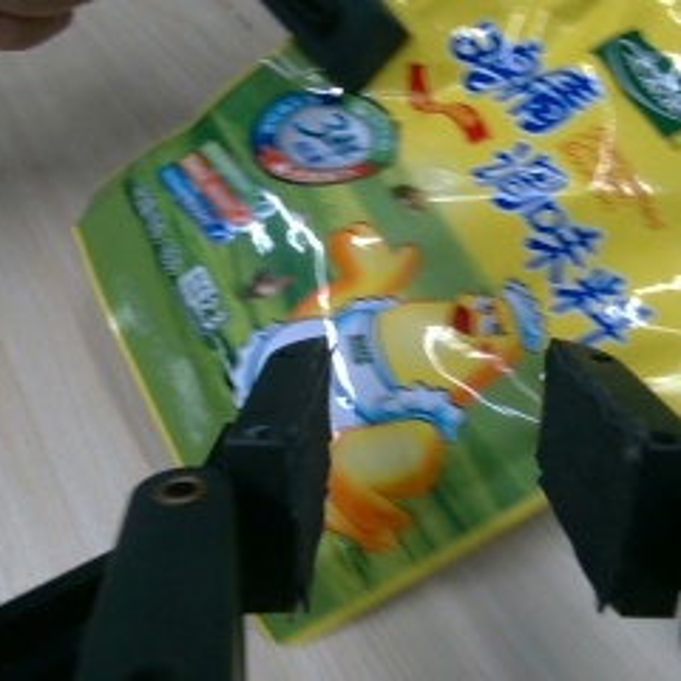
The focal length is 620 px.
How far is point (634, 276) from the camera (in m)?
0.149
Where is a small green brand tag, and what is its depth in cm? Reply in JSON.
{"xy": [645, 83], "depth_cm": 15.5}
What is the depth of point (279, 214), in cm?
16.7
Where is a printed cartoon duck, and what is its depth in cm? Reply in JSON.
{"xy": [401, 353], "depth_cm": 15.2}
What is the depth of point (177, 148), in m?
0.184
